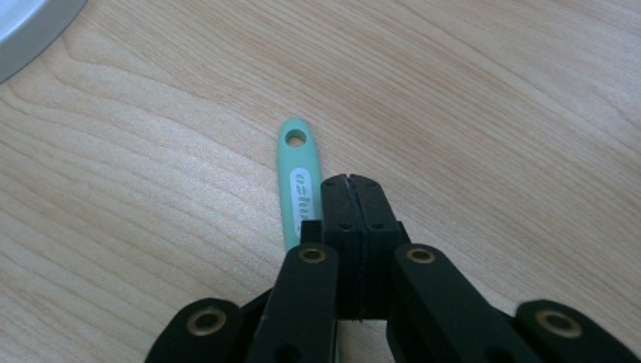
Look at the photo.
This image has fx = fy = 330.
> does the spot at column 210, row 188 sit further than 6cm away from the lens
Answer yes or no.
Yes.
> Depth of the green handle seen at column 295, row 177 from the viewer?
Approximately 11.5cm.
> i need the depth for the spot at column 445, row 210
Approximately 12.0cm.
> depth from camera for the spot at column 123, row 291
Approximately 10.7cm.
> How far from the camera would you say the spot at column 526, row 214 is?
Approximately 12.1cm.
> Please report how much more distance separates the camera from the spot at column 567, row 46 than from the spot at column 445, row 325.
Approximately 9.6cm.
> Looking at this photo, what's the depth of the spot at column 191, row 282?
Approximately 10.9cm.
